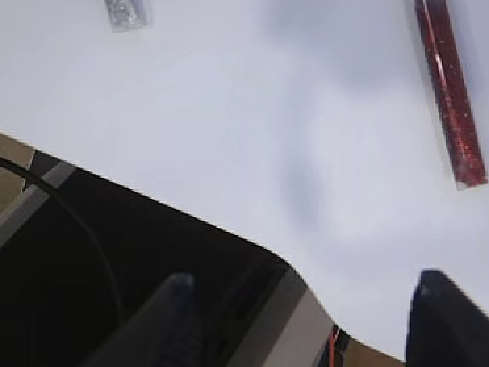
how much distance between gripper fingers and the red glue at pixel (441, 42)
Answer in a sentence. Measured from the fingertips, the red glue at pixel (441, 42) is 19.1 cm away.
